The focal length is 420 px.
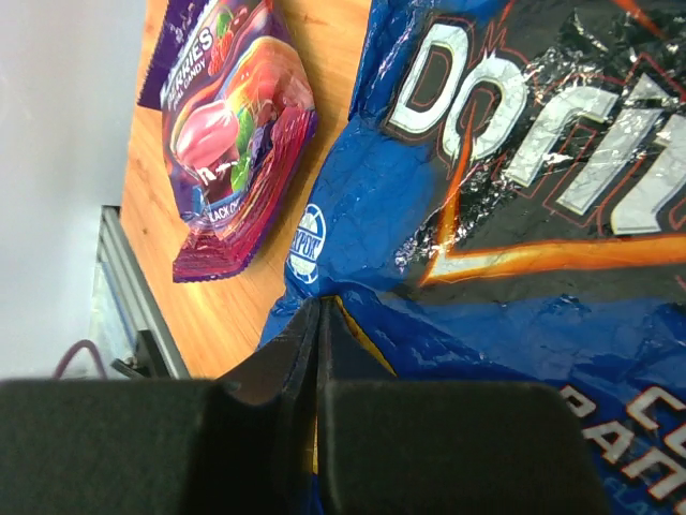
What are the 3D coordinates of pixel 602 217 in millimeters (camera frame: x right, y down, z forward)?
(52, -7, 82)

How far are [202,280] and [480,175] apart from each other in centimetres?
16.9

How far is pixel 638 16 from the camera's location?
7.9cm

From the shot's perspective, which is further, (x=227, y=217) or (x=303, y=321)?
(x=227, y=217)

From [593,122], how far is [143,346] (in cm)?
37.8

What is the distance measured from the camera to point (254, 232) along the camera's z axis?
20.0 centimetres

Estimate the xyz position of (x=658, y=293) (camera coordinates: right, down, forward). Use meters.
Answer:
(0.058, 0.007, 0.075)

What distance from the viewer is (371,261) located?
4.73 inches

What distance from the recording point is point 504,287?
0.094 meters

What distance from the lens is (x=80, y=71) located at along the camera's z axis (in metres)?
0.420

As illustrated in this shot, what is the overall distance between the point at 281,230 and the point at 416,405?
18.3 centimetres

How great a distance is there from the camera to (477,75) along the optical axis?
0.107 metres

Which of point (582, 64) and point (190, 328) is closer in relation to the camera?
point (582, 64)

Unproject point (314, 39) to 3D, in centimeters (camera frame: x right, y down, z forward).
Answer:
(-1.1, -9.7, 18.6)

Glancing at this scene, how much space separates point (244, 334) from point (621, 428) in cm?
20.0

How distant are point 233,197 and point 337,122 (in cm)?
6.0

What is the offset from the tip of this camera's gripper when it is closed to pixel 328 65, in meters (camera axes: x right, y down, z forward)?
(0.001, -0.101, 0.030)

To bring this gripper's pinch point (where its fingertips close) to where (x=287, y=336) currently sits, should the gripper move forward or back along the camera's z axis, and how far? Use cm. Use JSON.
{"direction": "back", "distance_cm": 4.4}

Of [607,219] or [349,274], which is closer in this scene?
[607,219]

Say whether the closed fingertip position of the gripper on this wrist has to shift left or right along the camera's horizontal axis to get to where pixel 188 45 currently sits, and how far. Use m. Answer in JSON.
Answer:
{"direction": "left", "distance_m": 0.076}

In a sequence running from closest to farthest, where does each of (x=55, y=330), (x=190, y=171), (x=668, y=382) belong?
(x=668, y=382) → (x=190, y=171) → (x=55, y=330)

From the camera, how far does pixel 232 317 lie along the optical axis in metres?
0.256

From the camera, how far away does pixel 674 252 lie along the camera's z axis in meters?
0.074

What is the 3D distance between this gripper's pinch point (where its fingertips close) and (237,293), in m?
0.115

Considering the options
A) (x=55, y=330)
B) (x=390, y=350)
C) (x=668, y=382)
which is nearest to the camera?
(x=668, y=382)

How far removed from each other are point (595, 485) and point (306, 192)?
0.175 metres

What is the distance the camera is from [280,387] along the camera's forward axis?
7.3 cm
